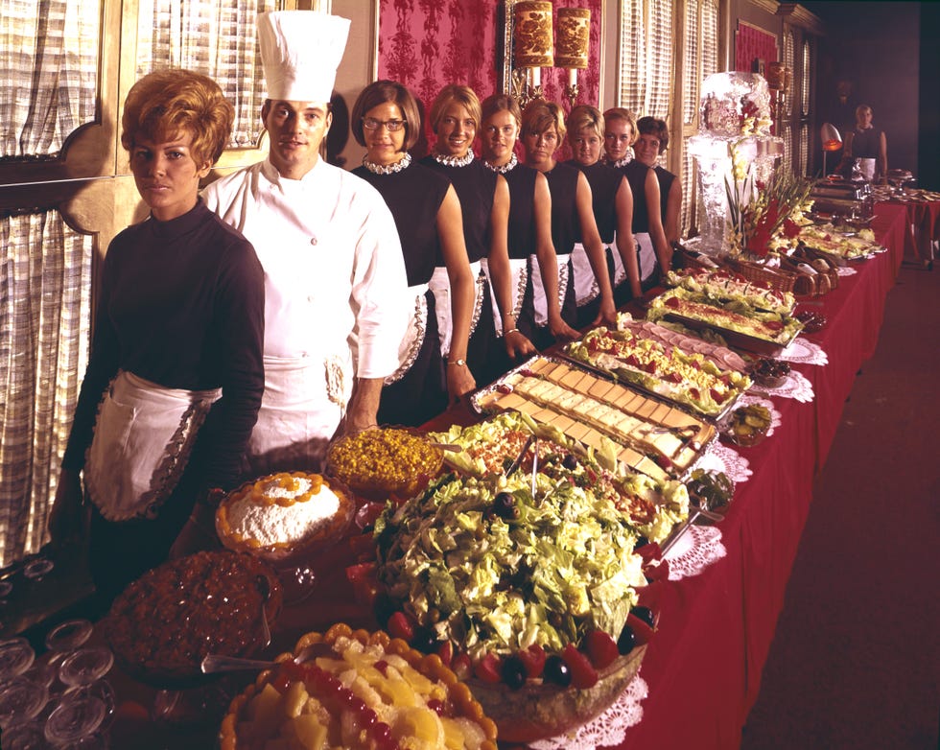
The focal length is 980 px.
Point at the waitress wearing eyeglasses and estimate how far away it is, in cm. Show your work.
Pixel: (420, 253)
Opposite edges: (391, 81), (437, 411)
Apparent size = sqrt((437 - 391)^2 + (411 - 81)^2) = 333 px
Physical size: about 92.4 cm
Distance = focal length * physical size / apparent size = 980 * 92.4 / 333 = 271.9 cm
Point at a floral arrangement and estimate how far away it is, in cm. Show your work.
Pixel: (764, 211)
Opposite edges: (749, 255), (779, 170)
Apparent size = sqrt((779 - 749)^2 + (255 - 170)^2) = 90 px
Physical size: about 38.7 cm
Distance = focal length * physical size / apparent size = 980 * 38.7 / 90 = 421.4 cm
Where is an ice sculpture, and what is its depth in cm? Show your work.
Pixel: (731, 149)
Opposite edges: (714, 252), (744, 74)
Apparent size = sqrt((744 - 714)^2 + (252 - 74)^2) = 181 px
Physical size: about 79.8 cm
Distance = focal length * physical size / apparent size = 980 * 79.8 / 181 = 432.1 cm
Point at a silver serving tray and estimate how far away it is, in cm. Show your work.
Pixel: (599, 373)
Opposite edges: (497, 379), (717, 438)
Apparent size = sqrt((717 - 497)^2 + (438 - 379)^2) = 228 px
Physical size: about 57.7 cm
Distance = focal length * physical size / apparent size = 980 * 57.7 / 228 = 248.0 cm
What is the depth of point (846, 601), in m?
2.91
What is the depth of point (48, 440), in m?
2.11
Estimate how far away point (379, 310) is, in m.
2.34
